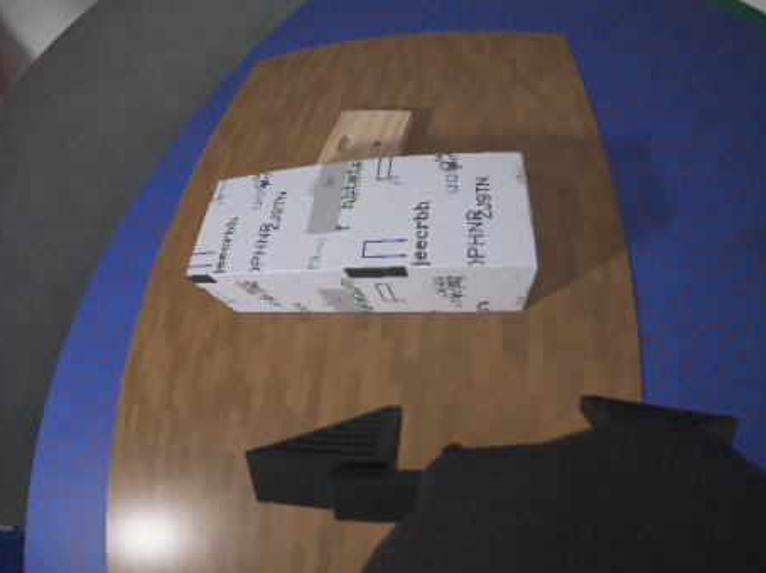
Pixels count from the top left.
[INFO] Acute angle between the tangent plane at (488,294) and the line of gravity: 0 deg
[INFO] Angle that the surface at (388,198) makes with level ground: 0 deg
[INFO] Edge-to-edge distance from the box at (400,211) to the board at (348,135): 4.1 centimeters
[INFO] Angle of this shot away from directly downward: 27 deg
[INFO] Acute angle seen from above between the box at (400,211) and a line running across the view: 5 deg
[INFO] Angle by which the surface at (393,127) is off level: 1 deg
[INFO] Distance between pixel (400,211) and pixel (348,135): 16.1 centimeters
